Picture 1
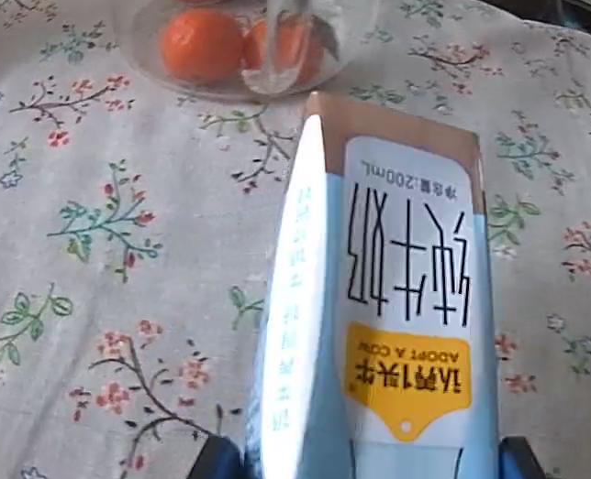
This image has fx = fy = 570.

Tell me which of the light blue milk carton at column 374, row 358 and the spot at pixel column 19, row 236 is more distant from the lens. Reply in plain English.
The spot at pixel column 19, row 236 sits farther back.
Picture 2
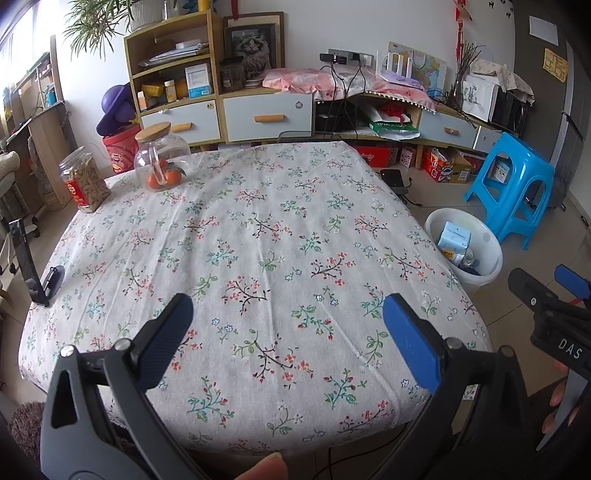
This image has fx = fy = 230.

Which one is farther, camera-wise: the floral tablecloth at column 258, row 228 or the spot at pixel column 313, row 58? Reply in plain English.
The spot at pixel column 313, row 58 is the more distant one.
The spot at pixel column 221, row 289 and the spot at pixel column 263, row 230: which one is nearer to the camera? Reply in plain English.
The spot at pixel column 221, row 289 is the nearer one.
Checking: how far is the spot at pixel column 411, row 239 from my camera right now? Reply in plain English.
About 0.316 m.
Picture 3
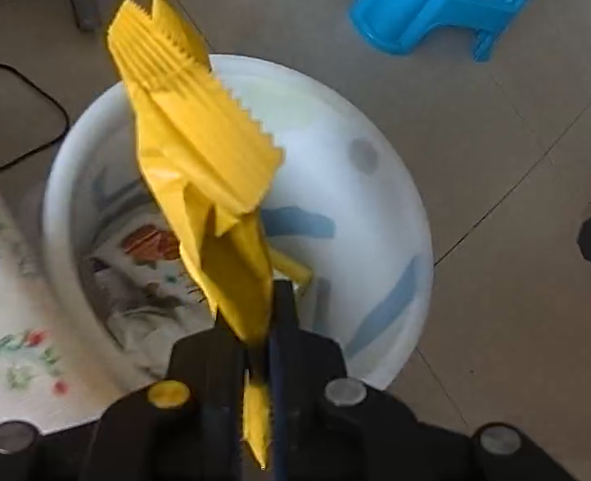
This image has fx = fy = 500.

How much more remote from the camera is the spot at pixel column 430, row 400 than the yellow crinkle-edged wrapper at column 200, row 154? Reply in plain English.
0.524 m.
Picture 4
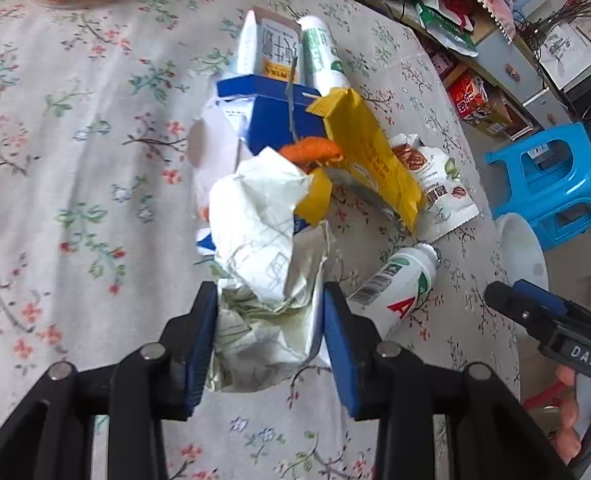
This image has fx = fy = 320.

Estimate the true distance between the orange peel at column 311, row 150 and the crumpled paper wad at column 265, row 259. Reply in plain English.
0.070 m
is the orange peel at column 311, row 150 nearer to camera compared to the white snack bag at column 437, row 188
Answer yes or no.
Yes.
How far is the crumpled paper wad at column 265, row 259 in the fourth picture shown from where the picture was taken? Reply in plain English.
Approximately 0.103 m.
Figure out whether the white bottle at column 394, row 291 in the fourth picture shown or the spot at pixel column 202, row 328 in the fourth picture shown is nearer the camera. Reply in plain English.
The spot at pixel column 202, row 328 in the fourth picture shown is nearer.
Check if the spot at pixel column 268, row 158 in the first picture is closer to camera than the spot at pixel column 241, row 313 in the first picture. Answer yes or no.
No.
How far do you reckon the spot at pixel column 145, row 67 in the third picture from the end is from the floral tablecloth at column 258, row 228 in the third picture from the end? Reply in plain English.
Just about 0.944 m.
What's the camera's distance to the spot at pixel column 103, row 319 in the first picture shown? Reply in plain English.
Looks like 0.190 m.
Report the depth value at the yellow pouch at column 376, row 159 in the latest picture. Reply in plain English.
Looks like 0.197 m.
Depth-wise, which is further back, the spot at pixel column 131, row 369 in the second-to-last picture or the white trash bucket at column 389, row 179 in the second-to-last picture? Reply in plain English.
It would be the white trash bucket at column 389, row 179 in the second-to-last picture.
